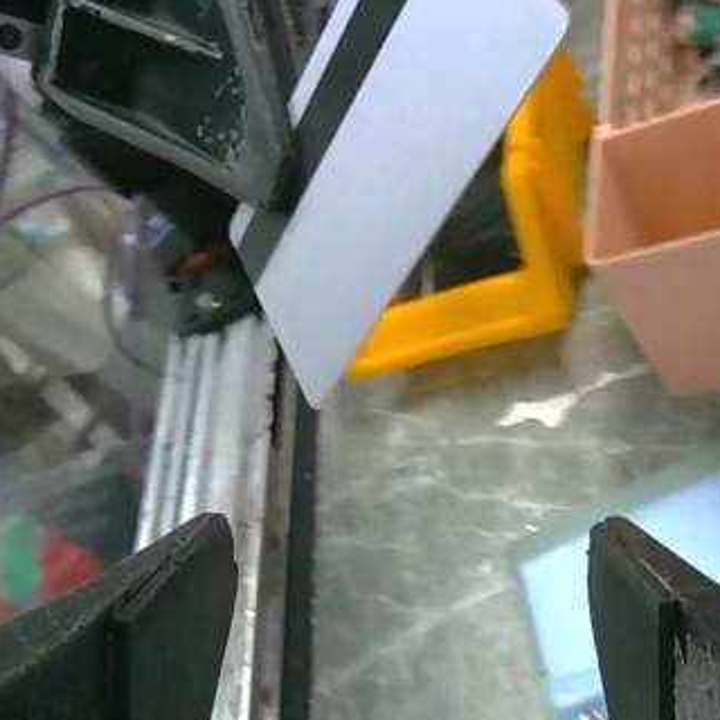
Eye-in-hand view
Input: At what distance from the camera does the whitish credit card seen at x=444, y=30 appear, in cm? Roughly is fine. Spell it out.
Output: fourteen centimetres
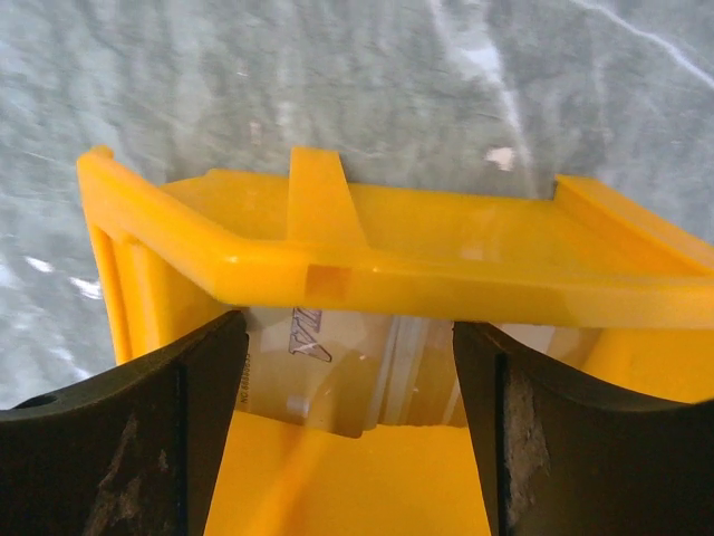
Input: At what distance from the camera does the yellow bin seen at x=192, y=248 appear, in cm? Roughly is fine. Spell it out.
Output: seven centimetres
